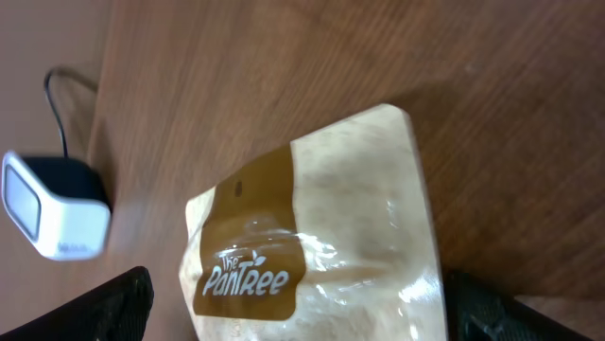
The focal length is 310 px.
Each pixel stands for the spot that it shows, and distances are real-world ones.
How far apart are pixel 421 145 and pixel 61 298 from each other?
0.642 metres

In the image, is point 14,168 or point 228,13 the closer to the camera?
point 228,13

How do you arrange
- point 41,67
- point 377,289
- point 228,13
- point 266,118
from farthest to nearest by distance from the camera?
point 41,67 → point 228,13 → point 266,118 → point 377,289

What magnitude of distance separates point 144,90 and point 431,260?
0.877 feet

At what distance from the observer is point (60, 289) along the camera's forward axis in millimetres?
517

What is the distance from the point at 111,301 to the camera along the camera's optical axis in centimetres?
7.4

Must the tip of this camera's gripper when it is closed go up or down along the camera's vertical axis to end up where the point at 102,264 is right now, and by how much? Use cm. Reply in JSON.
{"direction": "down", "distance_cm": 7.5}

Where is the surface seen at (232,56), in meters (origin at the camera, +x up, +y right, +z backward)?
(0.065, -0.039, -0.175)

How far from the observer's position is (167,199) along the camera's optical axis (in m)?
0.232

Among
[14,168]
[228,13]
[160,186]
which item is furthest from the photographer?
[14,168]

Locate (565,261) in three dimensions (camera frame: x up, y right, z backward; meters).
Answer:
(-0.023, 0.067, -0.076)

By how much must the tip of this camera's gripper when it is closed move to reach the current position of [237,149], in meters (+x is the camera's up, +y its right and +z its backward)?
(0.046, -0.034, -0.076)

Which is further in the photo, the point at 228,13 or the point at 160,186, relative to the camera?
the point at 160,186

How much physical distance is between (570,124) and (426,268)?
51mm

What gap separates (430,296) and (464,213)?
0.088 ft

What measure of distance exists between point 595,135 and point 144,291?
4.97 inches

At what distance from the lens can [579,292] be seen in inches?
2.92

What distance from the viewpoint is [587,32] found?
7.4cm

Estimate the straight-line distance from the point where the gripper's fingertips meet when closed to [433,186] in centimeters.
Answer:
5.2

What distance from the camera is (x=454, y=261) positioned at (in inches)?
3.69

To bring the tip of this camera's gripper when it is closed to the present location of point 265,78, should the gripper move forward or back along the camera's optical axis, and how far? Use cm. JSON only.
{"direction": "forward", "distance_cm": 6.0}

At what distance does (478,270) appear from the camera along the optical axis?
3.51 inches

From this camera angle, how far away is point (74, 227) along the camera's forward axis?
0.339 m

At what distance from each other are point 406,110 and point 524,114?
33 millimetres

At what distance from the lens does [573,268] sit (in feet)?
0.246

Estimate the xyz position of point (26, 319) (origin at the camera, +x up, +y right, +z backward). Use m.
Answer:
(-0.290, -0.528, -0.589)
